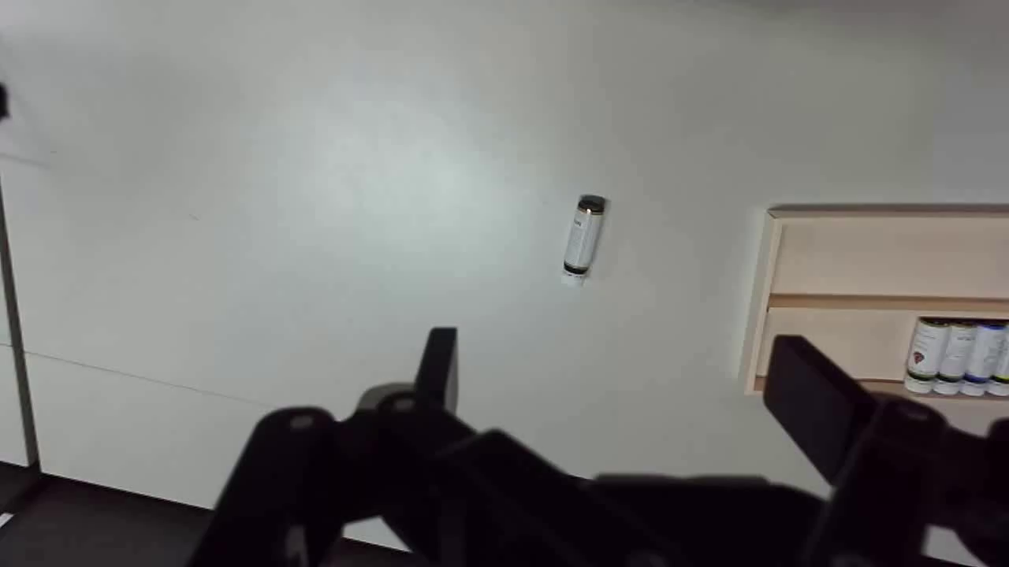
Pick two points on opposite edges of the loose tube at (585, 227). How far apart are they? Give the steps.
Real size ≈ 7.9 cm
Opposite edges: (573, 277), (594, 195)
Size in the image = √((594 - 573)² + (277 - 195)²) = 85 px
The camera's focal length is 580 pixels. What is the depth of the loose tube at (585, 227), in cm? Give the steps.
Distance from the camera = focal length × real size / size in the image = 580 × 7.9 / 85 = 53.9 cm
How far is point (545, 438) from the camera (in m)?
0.64
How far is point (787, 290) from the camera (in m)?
0.55
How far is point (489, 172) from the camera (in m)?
0.52
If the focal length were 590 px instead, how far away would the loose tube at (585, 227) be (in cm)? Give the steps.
Distance from the camera = focal length × real size / size in the image = 590 × 7.9 / 85 = 54.8 cm
